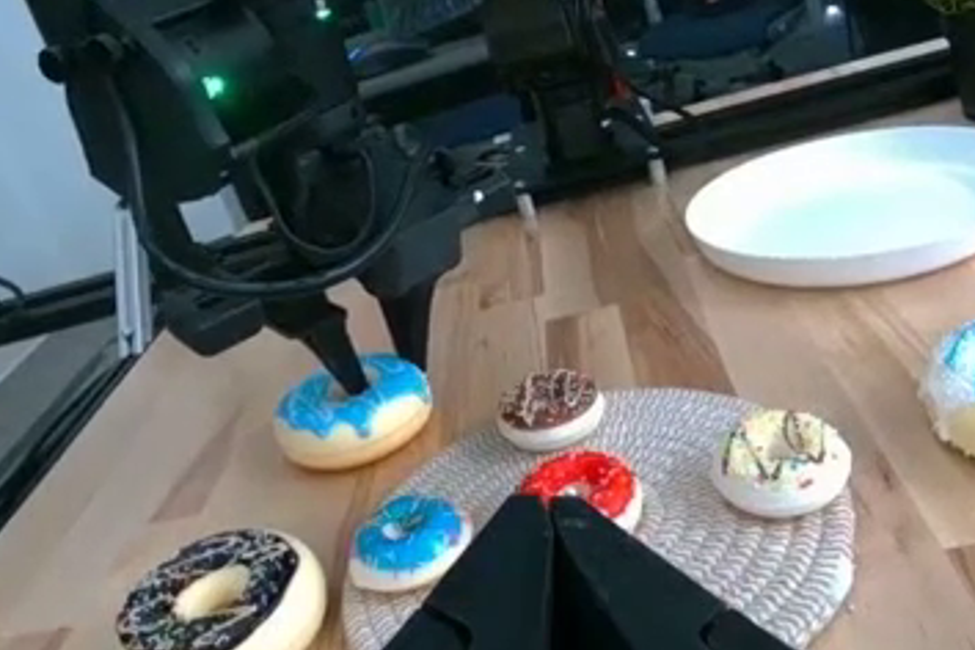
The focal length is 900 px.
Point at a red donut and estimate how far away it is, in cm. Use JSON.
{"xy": [593, 475], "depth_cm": 33.5}
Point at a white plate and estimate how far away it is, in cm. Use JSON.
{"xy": [868, 207], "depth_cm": 52.8}
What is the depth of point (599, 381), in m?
0.46
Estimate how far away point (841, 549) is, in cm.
29.7
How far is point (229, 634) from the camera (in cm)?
31.7
